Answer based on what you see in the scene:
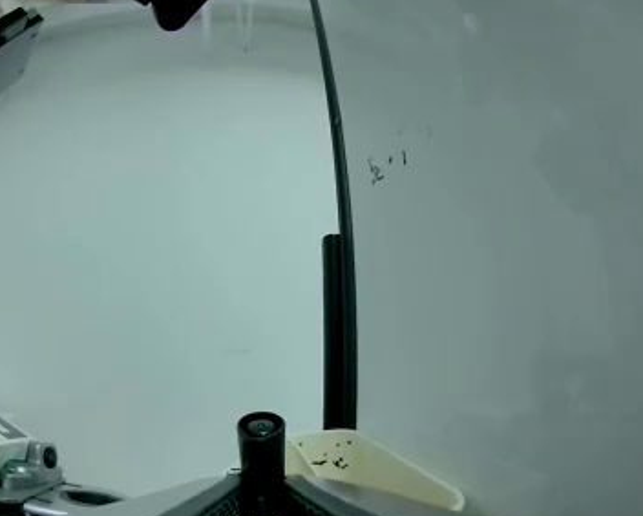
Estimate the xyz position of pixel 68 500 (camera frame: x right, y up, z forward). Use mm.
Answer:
(-169, -157, 89)

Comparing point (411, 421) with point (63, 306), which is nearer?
point (411, 421)

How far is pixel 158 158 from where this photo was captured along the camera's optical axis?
1.355 m

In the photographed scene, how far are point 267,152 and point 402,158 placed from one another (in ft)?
5.017

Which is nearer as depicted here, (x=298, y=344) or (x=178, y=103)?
(x=298, y=344)

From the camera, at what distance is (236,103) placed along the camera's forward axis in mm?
1640

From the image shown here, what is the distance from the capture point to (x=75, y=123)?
126.5 centimetres

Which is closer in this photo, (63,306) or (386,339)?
(386,339)

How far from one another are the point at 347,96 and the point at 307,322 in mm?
1177

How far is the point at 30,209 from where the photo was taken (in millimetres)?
1027

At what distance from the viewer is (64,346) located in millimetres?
896

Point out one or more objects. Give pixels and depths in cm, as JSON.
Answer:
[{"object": "whiteboard marker", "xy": [258, 473], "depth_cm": 7.6}]

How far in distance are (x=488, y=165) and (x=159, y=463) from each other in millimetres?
1466

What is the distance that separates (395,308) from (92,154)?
1.790 m

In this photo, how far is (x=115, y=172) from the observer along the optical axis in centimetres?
125.0

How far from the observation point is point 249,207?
56.30 inches

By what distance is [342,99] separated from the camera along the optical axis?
29.1cm

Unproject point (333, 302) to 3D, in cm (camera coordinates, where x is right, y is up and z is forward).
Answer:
(1.1, -3.9, 24.9)
